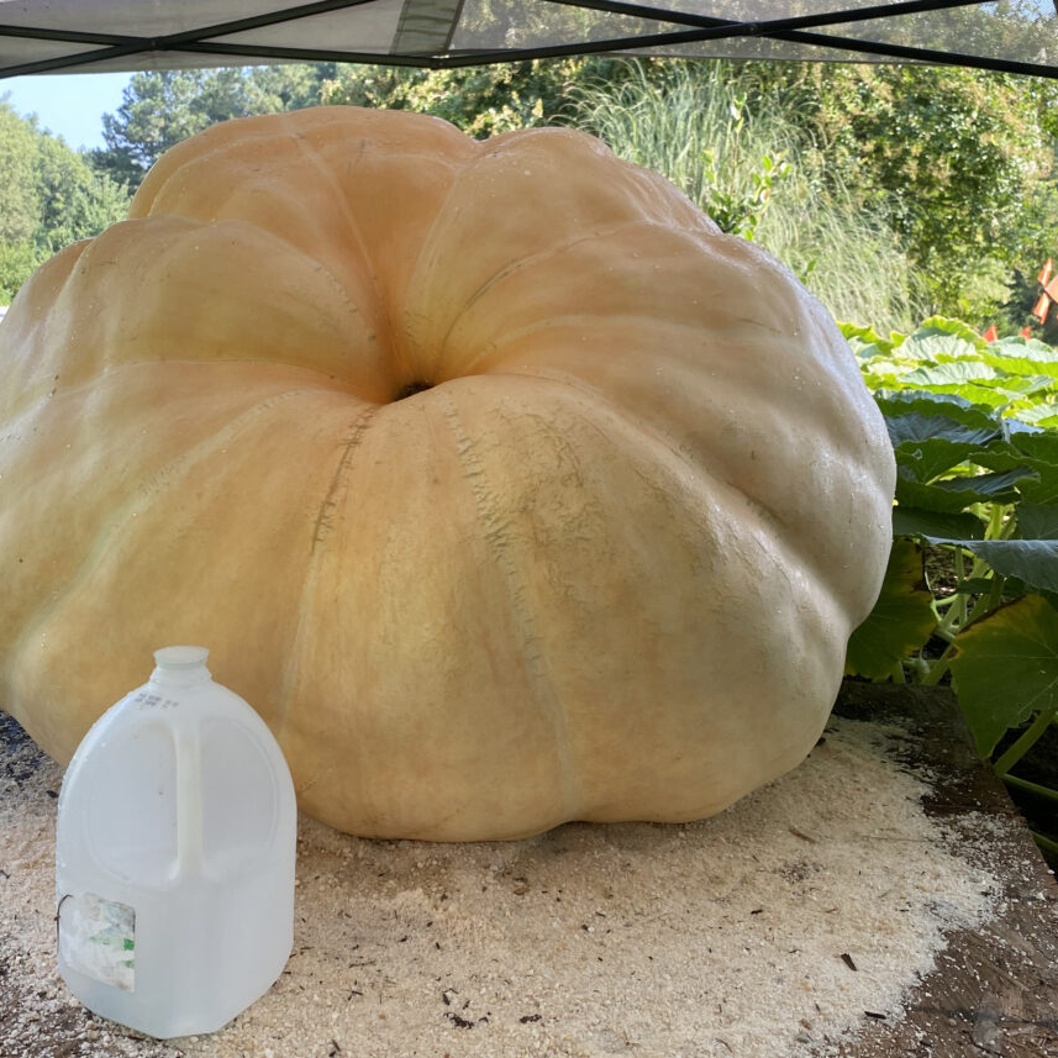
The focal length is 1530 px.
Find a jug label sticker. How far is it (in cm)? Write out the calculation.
Pixel: (99, 940)
Edges: (69, 896), (132, 989)
Size in the image = sqrt((132 - 69)**2 + (989 - 896)**2) = 112 px
Real size ~ 7.7 cm
Depth = focal length * real size / size in the image = 1530 * 7.7 / 112 = 105.2 cm
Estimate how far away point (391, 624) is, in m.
1.150
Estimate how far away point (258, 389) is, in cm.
123.8
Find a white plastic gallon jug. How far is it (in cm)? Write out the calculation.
Pixel: (174, 854)
Edges: (167, 1037), (185, 646)
Size in the image = sqrt((185 - 167)**2 + (1037 - 646)**2) = 391 px
Real size ~ 27.1 cm
Depth = focal length * real size / size in the image = 1530 * 27.1 / 391 = 106.0 cm
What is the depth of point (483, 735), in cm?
116.7
